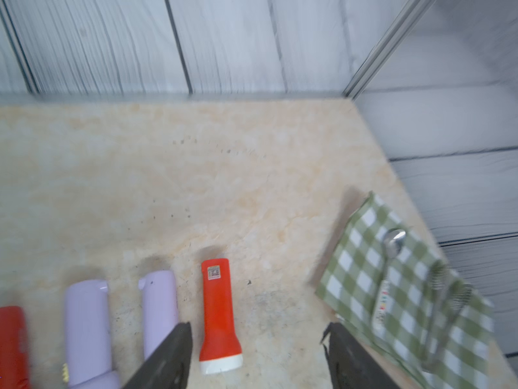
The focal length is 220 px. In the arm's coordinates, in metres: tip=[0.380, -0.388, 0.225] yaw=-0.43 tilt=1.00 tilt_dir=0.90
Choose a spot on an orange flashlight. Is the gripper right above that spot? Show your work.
Orange flashlight: pixel (217, 310)
Spot straight below the gripper: (195, 329)
Error right in the picture ≈ 0.018 m
Error up in the picture ≈ 0.018 m
Picture right, in the arm's axes = (cos(yaw), sin(yaw)) = (cos(-0.43), sin(-0.43)) = (0.909, -0.417)
Picture up, in the arm's axes = (-sin(yaw), cos(yaw)) = (0.417, 0.909)
Move = error right · picture right + error up · picture up = 0.018 · (0.909, -0.417) + 0.018 · (0.417, 0.909) = (0.024, 0.009) m
Target = tip + move = (0.380, -0.388) + (0.024, 0.009) = (0.404, -0.379) m
Length of the move = √(0.024² + 0.009²) = 0.026 m
Lined up (within 0.02 m)? 0.026 ≥ 0.02, so no
